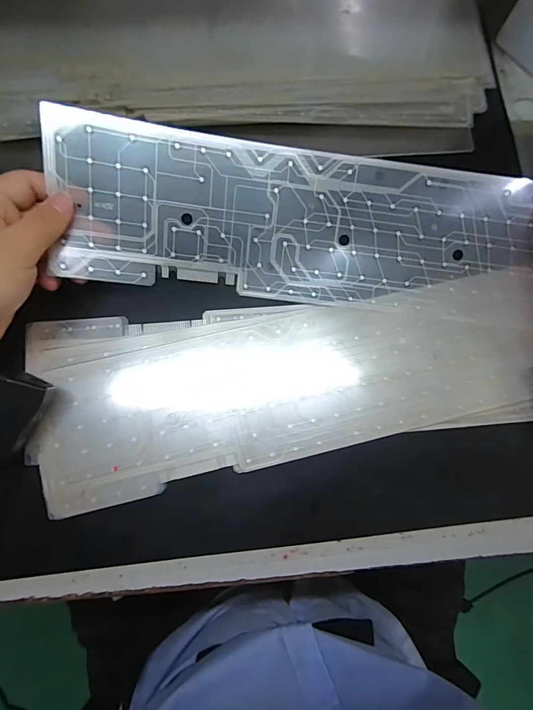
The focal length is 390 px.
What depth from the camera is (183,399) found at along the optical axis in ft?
1.00

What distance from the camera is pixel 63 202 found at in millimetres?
286

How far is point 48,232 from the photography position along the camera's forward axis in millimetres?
283

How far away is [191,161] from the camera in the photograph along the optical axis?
0.998ft

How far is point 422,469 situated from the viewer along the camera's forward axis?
0.31 m

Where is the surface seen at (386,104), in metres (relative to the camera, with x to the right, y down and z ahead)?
(0.103, -0.212, 0.349)

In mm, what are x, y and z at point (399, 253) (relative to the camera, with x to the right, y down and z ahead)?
(108, -81, 322)

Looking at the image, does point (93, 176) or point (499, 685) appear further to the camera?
point (499, 685)

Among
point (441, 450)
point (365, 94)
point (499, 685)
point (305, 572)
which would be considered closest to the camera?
point (305, 572)

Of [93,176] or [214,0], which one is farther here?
[214,0]

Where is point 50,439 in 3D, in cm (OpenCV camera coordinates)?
(-16.4, 6.5, 29.8)

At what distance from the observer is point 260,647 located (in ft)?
1.08

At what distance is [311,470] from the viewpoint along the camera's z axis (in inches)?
11.78

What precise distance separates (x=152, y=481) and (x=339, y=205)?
10.10 inches

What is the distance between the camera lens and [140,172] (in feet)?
0.99

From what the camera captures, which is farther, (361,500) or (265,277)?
(265,277)

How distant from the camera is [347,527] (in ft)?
0.95

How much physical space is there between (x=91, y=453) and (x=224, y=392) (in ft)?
0.36

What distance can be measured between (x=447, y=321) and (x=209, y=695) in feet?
1.23

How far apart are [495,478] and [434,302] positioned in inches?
6.00

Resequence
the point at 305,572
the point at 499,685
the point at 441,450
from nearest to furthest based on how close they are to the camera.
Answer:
the point at 305,572 < the point at 441,450 < the point at 499,685

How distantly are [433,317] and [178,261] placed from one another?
0.697 feet

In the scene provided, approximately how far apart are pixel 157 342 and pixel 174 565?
17.2 cm
